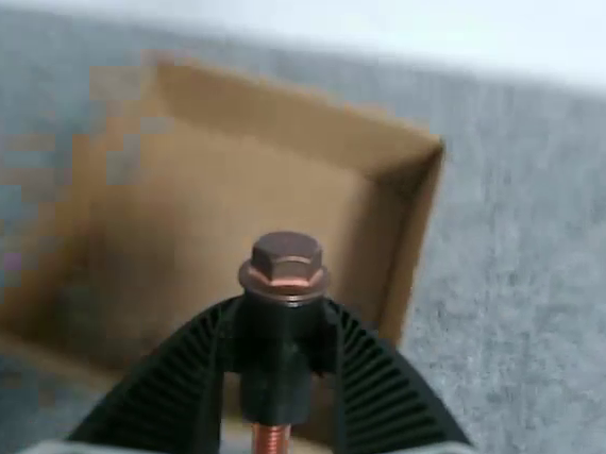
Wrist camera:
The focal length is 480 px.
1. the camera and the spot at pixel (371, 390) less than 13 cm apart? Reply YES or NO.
YES.
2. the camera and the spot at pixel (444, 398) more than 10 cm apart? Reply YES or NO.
YES.
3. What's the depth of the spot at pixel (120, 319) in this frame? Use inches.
Roughly 8.8 in.
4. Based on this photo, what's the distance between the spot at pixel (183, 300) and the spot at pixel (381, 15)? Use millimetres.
Roughly 213 mm.
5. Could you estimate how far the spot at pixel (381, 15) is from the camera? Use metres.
Roughly 0.304 m.
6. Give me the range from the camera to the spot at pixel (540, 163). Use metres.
Roughly 0.279 m.
